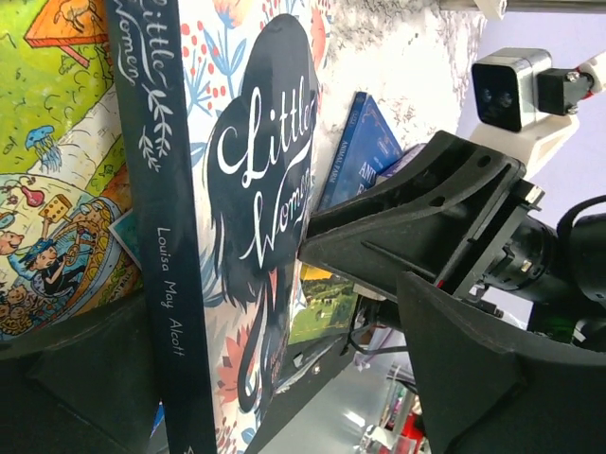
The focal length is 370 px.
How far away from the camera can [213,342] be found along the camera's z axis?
11.6 cm

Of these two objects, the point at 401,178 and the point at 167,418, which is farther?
the point at 401,178

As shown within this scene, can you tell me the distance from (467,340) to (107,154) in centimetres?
10.7

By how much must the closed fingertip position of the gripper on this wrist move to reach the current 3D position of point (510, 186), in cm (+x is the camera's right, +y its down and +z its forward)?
(11.7, -4.3, 4.9)

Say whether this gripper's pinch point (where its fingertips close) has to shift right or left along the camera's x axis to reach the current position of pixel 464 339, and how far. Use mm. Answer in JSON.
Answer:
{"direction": "right", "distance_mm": 42}

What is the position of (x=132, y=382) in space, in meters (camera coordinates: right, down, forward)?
(-0.048, 0.042, 0.102)

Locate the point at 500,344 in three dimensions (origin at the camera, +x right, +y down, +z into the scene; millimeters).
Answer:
(39, 23, 74)

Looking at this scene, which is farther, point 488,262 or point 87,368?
point 488,262

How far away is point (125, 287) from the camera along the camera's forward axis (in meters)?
0.128

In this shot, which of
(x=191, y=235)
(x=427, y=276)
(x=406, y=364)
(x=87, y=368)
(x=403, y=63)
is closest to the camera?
(x=87, y=368)

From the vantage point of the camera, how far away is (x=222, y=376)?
0.414 feet

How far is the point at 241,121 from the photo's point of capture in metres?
0.117

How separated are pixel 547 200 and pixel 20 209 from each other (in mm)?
782

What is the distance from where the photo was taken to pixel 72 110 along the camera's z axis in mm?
95

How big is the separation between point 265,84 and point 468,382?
109mm

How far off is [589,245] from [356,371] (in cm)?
40.2

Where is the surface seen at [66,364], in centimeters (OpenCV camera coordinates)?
(-4.8, 2.7, 7.4)

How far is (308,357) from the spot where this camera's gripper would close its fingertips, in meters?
0.243

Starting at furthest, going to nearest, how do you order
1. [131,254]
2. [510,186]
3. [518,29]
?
1. [518,29]
2. [510,186]
3. [131,254]

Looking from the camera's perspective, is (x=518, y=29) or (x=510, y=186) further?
(x=518, y=29)

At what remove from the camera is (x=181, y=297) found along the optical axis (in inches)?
4.33

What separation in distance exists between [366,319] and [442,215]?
29.8 centimetres

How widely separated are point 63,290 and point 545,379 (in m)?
0.121

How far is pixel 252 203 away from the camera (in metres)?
0.134

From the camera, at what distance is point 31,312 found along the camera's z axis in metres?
0.103

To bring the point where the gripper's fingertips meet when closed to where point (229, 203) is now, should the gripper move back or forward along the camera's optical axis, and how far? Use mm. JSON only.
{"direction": "back", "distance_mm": 31}

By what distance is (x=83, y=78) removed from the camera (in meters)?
0.095
